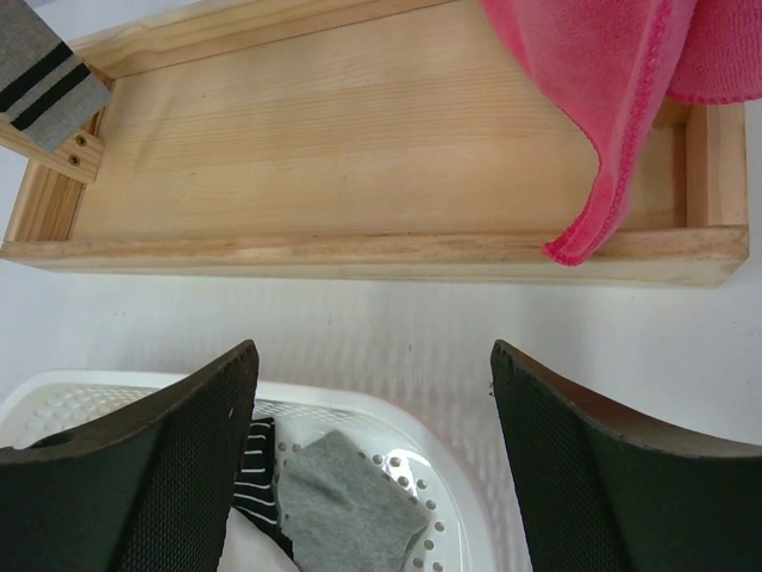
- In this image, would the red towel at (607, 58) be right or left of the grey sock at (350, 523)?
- Right.
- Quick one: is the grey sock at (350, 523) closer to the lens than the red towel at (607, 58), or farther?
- Farther.
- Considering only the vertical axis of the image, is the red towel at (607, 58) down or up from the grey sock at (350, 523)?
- Up.
